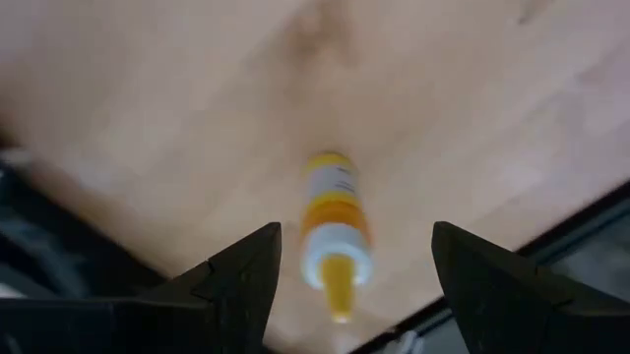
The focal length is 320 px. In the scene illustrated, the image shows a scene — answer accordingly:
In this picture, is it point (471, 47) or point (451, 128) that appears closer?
point (471, 47)

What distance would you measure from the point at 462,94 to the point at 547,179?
0.310 feet

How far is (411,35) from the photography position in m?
0.18

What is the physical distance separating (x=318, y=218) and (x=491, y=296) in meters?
0.09

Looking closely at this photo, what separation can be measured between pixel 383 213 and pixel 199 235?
0.457 ft

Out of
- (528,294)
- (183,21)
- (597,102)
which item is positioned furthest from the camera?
(597,102)

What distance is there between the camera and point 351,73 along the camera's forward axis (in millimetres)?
193

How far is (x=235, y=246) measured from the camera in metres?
0.08

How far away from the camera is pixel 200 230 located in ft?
0.78

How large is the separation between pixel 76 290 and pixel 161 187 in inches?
3.34

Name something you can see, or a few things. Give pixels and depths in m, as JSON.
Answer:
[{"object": "yellow-tipped bottle", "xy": [333, 221], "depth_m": 0.140}]

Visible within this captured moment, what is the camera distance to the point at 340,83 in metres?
0.20

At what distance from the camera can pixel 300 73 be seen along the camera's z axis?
19.3 cm

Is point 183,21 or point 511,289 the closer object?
point 511,289

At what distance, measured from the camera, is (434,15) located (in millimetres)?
180

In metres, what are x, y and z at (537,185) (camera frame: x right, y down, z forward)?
(0.158, 0.004, 0.227)

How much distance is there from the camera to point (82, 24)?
0.588ft

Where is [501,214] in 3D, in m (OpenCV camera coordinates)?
(0.138, 0.026, 0.237)
